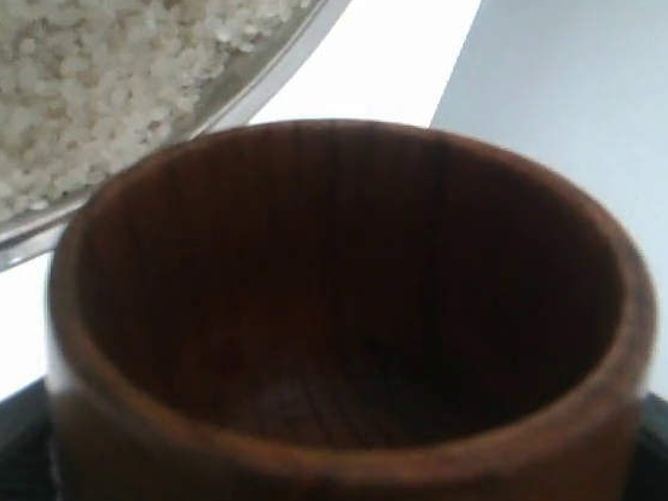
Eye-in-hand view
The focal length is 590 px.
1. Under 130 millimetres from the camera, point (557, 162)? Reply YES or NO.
NO
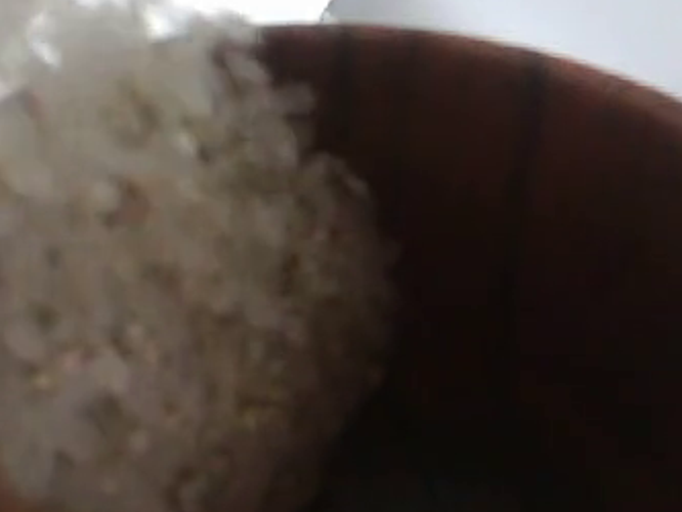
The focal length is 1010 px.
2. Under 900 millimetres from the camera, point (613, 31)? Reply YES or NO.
YES
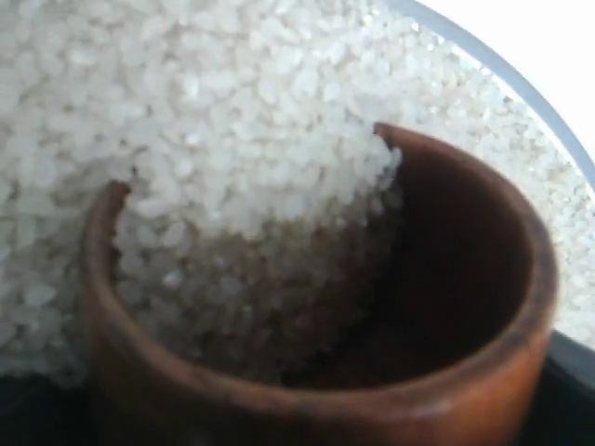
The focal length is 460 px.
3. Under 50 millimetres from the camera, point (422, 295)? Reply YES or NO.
NO
